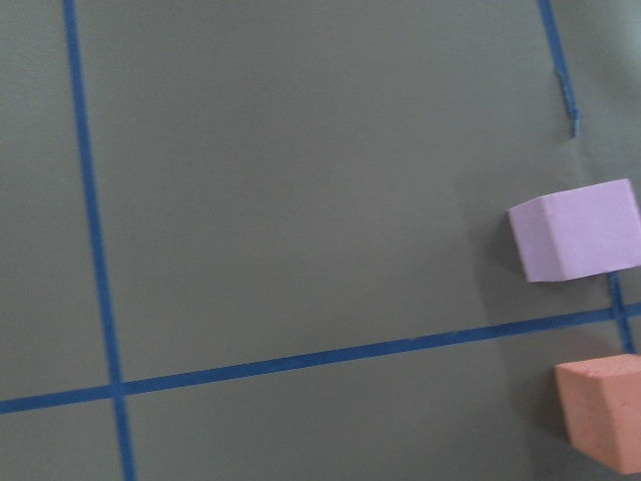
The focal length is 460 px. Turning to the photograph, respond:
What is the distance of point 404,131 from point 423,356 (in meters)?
0.181

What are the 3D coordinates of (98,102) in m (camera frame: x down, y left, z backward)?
(-0.116, 0.184, -0.384)

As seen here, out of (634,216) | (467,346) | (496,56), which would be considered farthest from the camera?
(496,56)

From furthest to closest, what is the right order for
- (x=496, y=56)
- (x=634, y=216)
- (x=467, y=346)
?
(x=496, y=56) > (x=467, y=346) > (x=634, y=216)

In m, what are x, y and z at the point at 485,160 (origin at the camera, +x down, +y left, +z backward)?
(-0.067, -0.135, -0.380)

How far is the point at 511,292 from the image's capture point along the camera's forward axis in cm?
36.9

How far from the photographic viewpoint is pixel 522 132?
382mm

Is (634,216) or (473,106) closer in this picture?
(634,216)

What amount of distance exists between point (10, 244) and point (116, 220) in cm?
8.7

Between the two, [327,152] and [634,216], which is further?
[327,152]

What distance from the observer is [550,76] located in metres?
0.387

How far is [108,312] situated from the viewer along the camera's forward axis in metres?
0.367

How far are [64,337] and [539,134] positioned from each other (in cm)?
41.5

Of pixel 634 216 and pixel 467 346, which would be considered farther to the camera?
pixel 467 346

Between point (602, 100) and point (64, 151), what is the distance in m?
0.446

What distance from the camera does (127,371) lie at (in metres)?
0.363

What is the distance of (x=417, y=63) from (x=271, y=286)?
220mm

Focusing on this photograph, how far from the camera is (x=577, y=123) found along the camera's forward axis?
382 millimetres

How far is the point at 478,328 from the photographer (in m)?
0.366

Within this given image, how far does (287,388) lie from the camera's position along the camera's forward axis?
0.362 meters

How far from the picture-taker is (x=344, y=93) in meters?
0.386

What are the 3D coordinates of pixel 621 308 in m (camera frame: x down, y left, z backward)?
(0.052, -0.238, -0.367)

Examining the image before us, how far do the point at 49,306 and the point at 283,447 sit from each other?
0.707 feet
